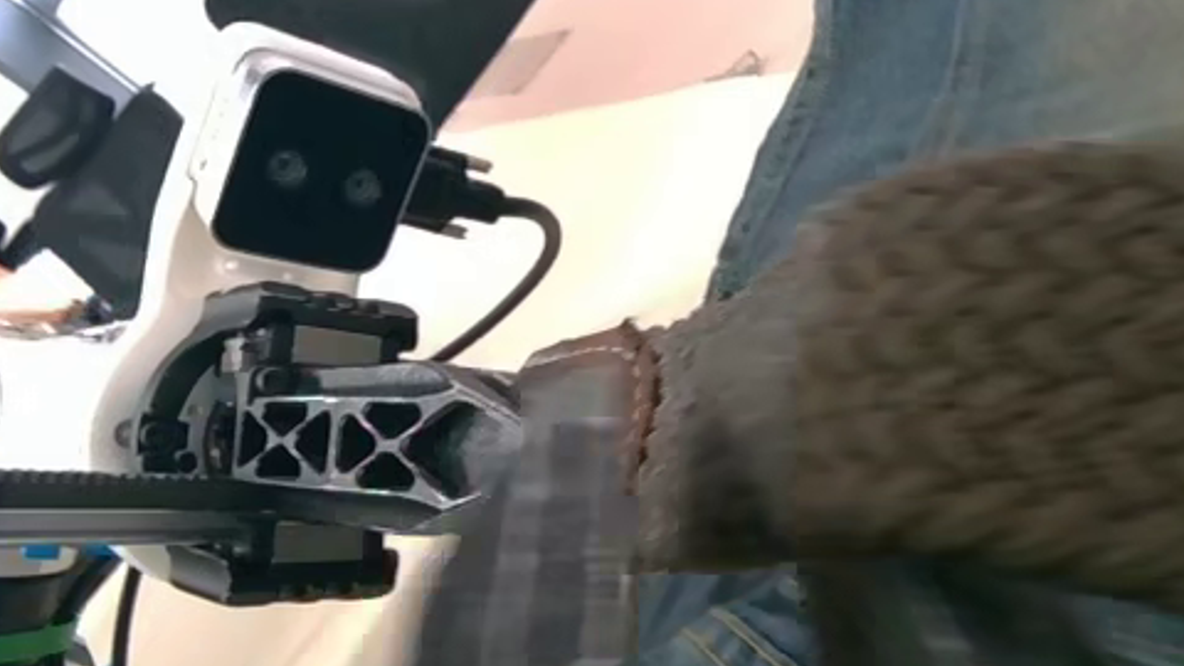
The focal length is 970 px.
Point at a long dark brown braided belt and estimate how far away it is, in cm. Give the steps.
Pixel: (1108, 371)
Edges: (1027, 573), (1078, 147)
Size in the image = sqrt((1078 - 1027)^2 + (573 - 147)^2) = 429 px
Physical size ≈ 3.4 cm
Depth = focal length * physical size / size in the image = 970 * 3.4 / 429 = 7.7 cm
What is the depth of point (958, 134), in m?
0.285
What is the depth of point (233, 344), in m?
0.192
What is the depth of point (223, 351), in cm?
19.6
